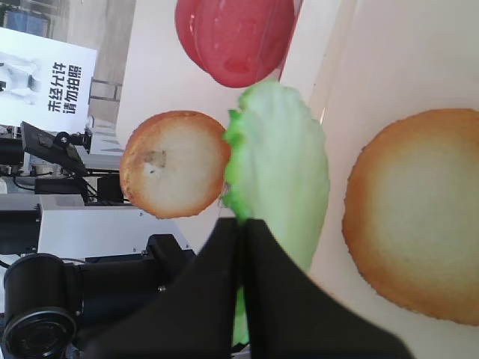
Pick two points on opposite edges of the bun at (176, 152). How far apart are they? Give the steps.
Real span ≈ 9.2 cm
Endpoints: (161, 218), (186, 111)
Apparent span = sqrt((186 - 161)^2 + (218 - 111)^2) = 110 px
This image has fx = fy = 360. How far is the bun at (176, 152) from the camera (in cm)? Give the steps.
Depth = focal length * real span / apparent span = 360 * 9.2 / 110 = 30.1 cm
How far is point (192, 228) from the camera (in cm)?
40.2
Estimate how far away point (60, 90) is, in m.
2.383
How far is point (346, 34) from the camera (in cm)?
23.1
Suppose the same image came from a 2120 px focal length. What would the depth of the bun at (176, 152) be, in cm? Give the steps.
Depth = focal length * real span / apparent span = 2120 * 9.2 / 110 = 177.3 cm
